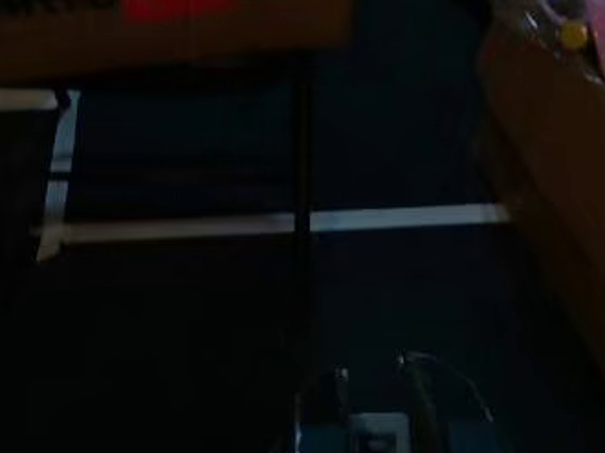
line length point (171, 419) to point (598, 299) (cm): 54.9
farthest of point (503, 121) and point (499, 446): point (503, 121)
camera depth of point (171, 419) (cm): 90.5
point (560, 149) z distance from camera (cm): 91.6
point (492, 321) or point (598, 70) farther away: point (492, 321)
